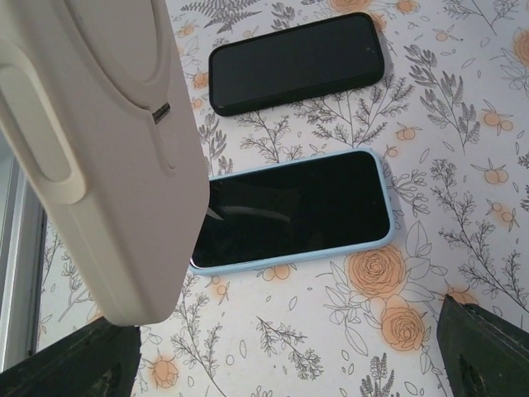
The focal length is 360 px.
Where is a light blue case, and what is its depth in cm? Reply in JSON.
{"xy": [293, 211], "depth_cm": 25.7}
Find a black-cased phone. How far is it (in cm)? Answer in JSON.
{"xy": [297, 62], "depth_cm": 30.7}
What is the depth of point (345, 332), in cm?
23.0
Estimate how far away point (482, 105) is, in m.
0.269
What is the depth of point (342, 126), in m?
0.287
